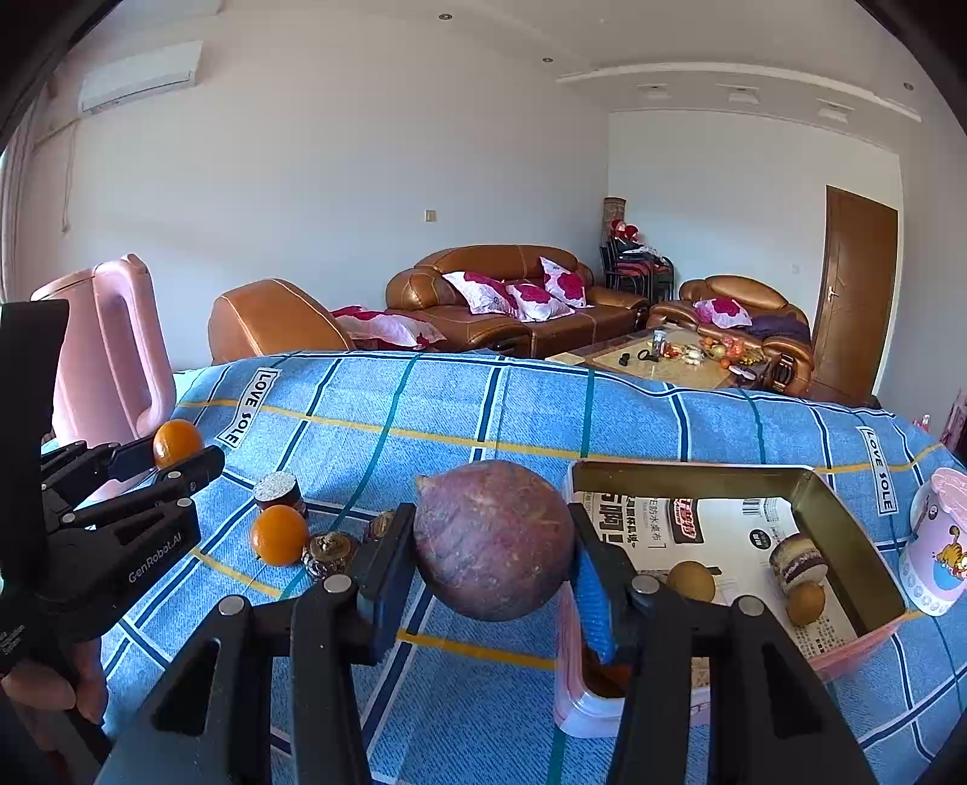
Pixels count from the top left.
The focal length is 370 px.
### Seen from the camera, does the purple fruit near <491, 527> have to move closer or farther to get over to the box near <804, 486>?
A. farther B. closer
A. farther

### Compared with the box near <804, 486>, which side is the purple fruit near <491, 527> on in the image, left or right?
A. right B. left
B. left

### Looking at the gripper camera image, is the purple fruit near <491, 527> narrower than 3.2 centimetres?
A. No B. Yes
A. No

